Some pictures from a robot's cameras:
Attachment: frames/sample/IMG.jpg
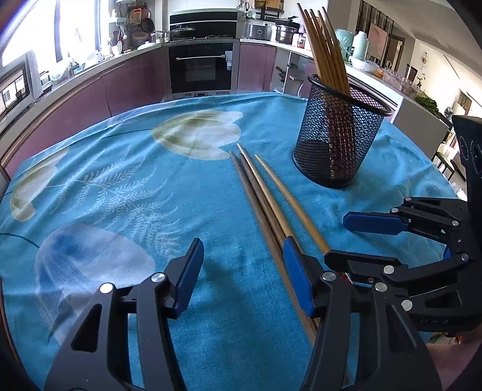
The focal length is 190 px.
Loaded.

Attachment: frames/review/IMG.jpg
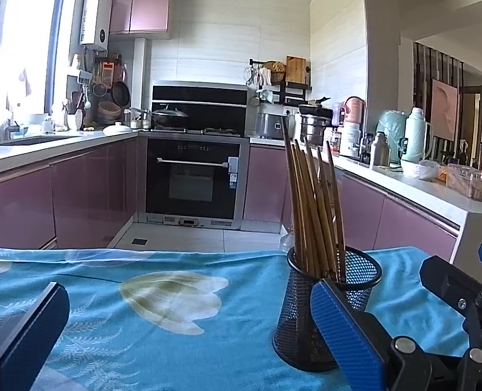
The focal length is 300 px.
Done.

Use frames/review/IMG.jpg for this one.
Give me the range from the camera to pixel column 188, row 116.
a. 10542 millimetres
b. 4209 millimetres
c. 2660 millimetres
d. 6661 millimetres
c
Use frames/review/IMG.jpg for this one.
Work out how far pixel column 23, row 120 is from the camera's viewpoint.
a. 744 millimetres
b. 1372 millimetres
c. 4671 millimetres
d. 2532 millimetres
b
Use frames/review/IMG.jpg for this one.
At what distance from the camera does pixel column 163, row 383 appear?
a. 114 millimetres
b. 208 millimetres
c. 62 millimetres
b
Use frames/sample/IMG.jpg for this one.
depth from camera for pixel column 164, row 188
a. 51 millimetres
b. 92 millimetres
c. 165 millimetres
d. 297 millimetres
c
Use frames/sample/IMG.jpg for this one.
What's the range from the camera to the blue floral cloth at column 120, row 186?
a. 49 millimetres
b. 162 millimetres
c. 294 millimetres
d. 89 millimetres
b
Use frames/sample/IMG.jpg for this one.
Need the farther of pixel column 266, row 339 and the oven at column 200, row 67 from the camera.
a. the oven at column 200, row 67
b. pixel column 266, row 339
a
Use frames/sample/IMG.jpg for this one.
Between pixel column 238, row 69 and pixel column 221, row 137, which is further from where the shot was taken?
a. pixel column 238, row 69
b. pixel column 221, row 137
a
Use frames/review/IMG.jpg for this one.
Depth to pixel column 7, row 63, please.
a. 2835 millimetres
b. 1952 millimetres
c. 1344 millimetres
c
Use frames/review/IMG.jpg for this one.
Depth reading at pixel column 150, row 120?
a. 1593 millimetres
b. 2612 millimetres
b
